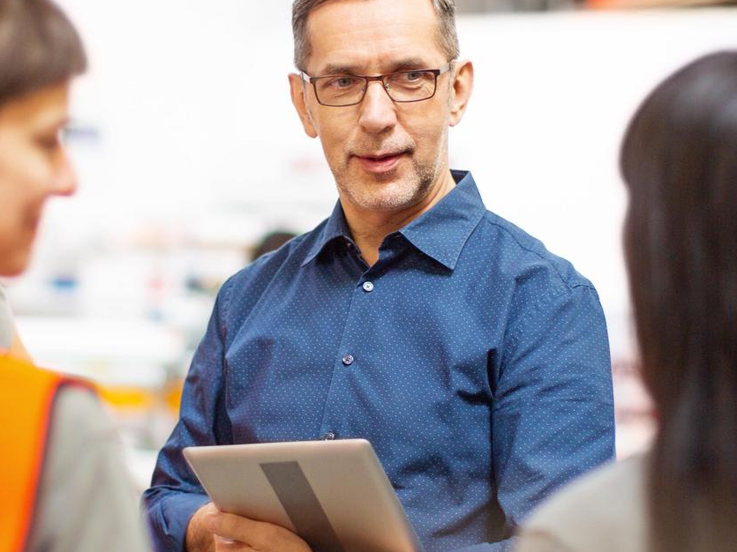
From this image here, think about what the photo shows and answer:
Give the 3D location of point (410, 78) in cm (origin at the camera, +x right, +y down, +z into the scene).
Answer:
(5, -25, 160)

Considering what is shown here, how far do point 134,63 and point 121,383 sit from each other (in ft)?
5.11

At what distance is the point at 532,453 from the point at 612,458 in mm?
91

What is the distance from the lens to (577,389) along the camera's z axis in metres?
1.45

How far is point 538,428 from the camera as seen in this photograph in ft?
4.68

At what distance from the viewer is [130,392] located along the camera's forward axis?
516 centimetres

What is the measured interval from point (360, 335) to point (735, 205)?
893 mm

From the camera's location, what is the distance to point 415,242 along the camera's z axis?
159cm

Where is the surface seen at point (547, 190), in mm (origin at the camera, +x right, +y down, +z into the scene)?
(719, -344, 5164)

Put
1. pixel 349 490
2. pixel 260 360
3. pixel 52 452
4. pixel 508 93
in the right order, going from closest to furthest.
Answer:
pixel 52 452 < pixel 349 490 < pixel 260 360 < pixel 508 93

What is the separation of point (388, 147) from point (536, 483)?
1.51 ft

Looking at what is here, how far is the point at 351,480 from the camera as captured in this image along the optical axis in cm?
130

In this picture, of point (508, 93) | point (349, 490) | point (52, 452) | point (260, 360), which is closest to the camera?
point (52, 452)

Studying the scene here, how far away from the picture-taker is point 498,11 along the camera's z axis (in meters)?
7.53

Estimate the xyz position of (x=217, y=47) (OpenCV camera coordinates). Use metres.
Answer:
(-0.74, -1.12, 6.16)

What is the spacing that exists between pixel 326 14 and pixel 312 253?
31cm

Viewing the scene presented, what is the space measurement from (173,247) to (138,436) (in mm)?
1066

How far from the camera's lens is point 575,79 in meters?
5.14

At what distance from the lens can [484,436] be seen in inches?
59.3

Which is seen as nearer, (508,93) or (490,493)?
(490,493)

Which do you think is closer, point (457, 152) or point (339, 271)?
point (339, 271)

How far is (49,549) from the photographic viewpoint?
2.32 ft

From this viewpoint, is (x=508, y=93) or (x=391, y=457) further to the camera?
(x=508, y=93)
